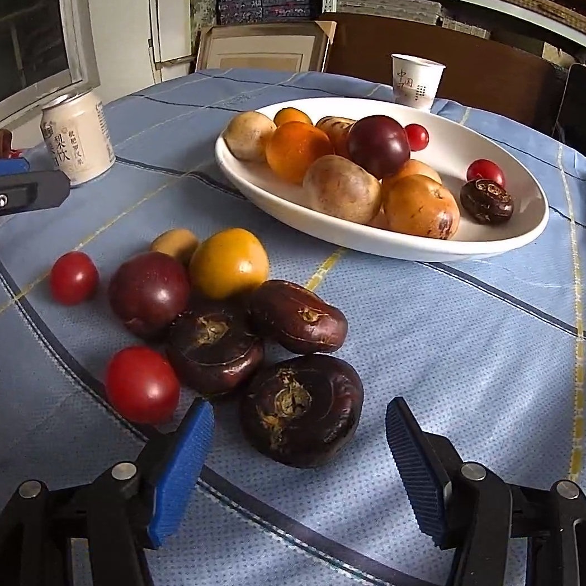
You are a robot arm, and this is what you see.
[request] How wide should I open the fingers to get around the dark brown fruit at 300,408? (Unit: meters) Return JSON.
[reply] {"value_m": 0.042}
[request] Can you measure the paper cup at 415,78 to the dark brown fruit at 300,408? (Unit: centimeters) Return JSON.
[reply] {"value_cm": 43.0}
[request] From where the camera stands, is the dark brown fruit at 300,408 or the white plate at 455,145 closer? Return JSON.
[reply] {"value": "dark brown fruit"}
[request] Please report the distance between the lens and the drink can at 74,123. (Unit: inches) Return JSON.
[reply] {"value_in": 8.5}
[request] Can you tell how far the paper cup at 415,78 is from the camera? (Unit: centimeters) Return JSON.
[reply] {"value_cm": 34.4}
